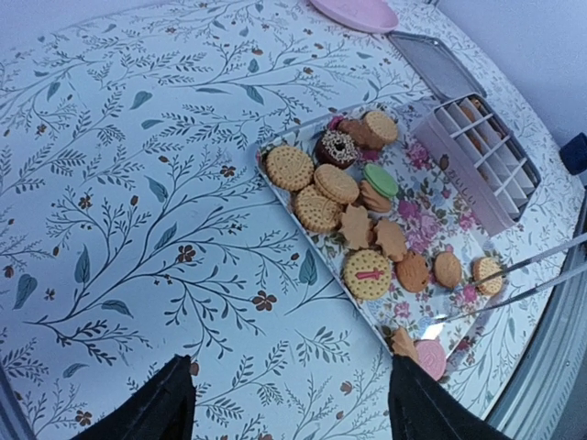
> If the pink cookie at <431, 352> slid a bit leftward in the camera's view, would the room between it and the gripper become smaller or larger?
smaller
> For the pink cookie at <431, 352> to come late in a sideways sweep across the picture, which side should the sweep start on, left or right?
left
